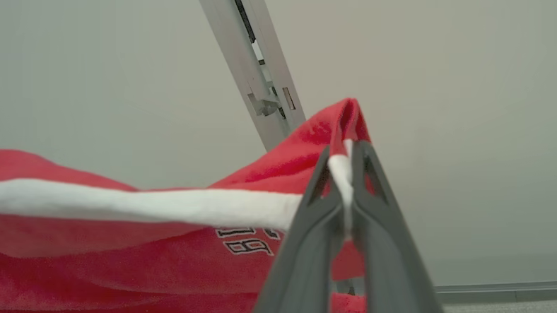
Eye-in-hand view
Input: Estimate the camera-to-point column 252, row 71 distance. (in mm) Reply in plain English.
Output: 483 mm from the camera.
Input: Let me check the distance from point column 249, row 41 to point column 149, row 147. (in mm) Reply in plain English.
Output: Roughly 263 mm in a straight line.
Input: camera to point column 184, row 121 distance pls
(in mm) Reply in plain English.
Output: Roughly 563 mm from the viewpoint.
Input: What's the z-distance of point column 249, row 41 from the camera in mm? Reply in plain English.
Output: It's 461 mm away.
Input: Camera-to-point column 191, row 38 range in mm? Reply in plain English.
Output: The camera is 484 mm from point column 191, row 38.
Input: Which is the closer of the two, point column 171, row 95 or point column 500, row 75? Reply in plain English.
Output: Point column 500, row 75 is closest.
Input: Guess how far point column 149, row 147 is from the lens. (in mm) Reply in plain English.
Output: Around 611 mm.
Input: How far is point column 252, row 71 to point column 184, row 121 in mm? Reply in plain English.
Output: Close to 147 mm.
